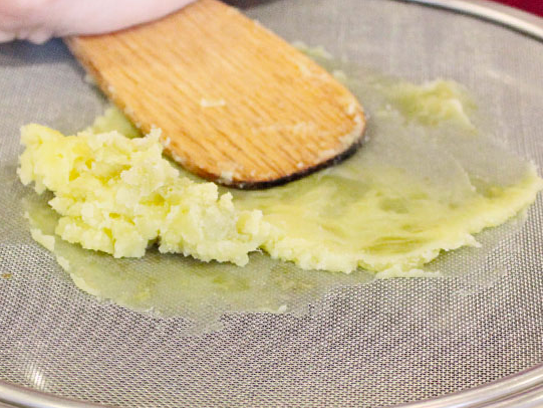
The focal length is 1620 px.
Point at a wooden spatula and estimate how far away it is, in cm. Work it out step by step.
Location: (224, 93)
Endpoints: (67, 39), (356, 145)
Size in pixels = sqrt((356 - 67)^2 + (145 - 39)^2) = 308 px
Real size ≈ 9.7 cm
Distance = focal length * real size / size in pixels = 1620 * 9.7 / 308 = 51.0 cm
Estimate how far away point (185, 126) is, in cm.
49.6
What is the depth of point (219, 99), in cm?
51.0
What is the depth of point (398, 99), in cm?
51.8
